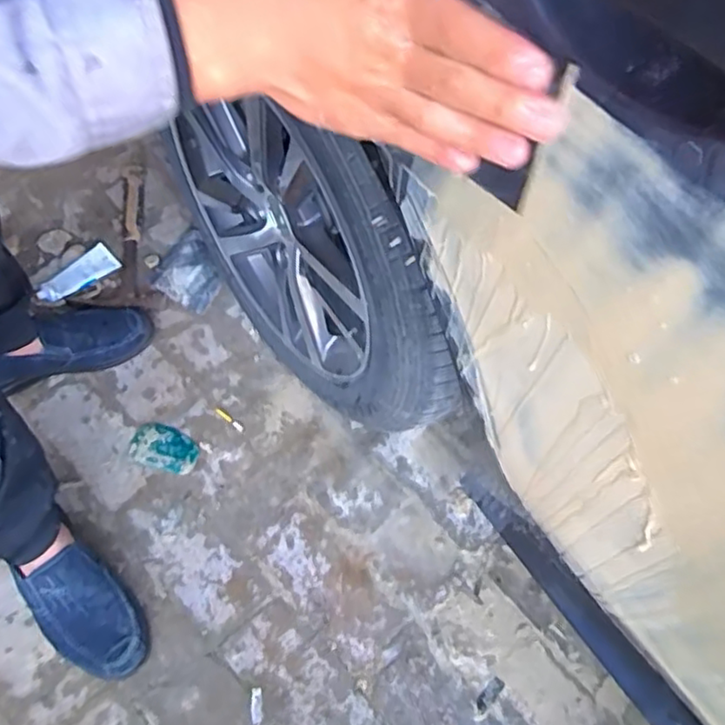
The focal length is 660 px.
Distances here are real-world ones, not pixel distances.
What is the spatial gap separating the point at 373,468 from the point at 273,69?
0.72m

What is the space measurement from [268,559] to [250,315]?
376 millimetres

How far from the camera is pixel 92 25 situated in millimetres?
300

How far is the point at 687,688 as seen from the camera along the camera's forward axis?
480 millimetres

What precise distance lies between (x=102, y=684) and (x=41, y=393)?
0.43m

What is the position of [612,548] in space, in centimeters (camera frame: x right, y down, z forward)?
(17.6, 13.0, 46.2)

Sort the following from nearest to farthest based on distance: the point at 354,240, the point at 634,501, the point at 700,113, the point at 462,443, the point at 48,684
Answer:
the point at 700,113 < the point at 634,501 < the point at 354,240 < the point at 48,684 < the point at 462,443

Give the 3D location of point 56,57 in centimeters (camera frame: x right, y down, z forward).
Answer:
(-13.8, -13.7, 29.6)

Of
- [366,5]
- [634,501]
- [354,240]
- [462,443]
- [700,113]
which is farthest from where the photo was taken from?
[462,443]

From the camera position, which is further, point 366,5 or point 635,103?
point 366,5

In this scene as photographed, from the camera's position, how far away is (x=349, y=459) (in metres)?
0.98

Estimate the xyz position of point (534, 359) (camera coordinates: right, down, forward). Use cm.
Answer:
(10.5, -0.2, 40.1)

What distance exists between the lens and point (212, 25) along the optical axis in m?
0.33

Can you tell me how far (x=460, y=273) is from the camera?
413 millimetres

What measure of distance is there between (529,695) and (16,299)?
2.836 feet

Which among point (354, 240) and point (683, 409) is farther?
point (354, 240)

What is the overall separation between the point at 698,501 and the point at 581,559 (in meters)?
0.18

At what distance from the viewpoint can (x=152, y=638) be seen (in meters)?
0.84

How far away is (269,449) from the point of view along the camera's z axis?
3.252ft

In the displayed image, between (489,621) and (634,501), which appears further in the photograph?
(489,621)

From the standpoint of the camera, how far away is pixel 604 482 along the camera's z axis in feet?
1.38

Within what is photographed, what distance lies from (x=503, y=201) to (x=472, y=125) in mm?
44

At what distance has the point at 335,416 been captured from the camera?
1.02m
